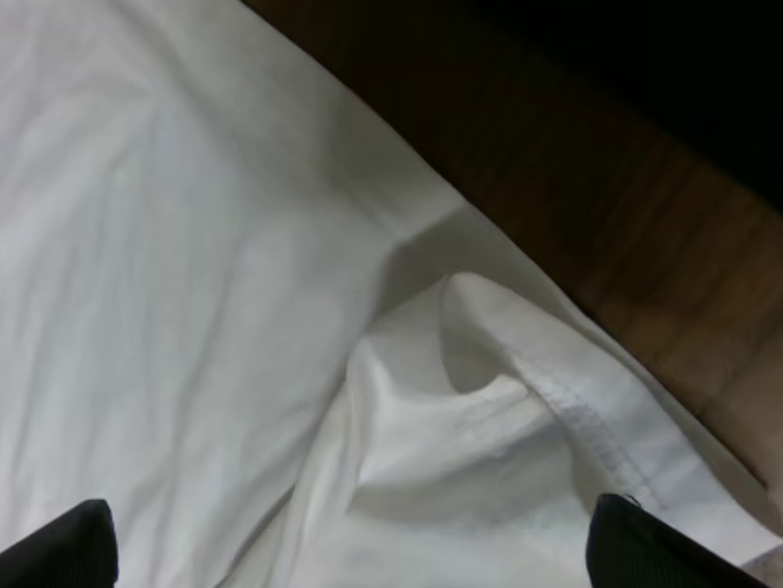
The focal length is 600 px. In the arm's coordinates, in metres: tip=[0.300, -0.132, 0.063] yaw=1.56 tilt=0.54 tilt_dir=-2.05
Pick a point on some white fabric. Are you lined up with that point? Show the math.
White fabric: pixel (150, 220)
Where the gripper would land: (483, 408)
Gap right in the picture ≈ -0.120 m
Gap up in the picture ≈ 0.049 m
Picture right, in the arm's axes = (cos(yaw), sin(yaw)) = (cos(1.56), sin(1.56)) = (0.011, 1.000)
Picture up, in the arm's axes = (-sin(yaw), cos(yaw)) = (-1.000, 0.011)
Move = gap right × picture right + gap up × picture up = -0.120 × (0.011, 1.000) + 0.049 × (-1.000, 0.011) = (-0.050, -0.119) m
New position = tip + move = (0.300, -0.132) + (-0.050, -0.119) = (0.250, -0.251) m
Length of the move = √((-0.050)² + (-0.119)²) = 0.129 m
Lined up (within 0.02 m)? 0.129 ≥ 0.02, so no
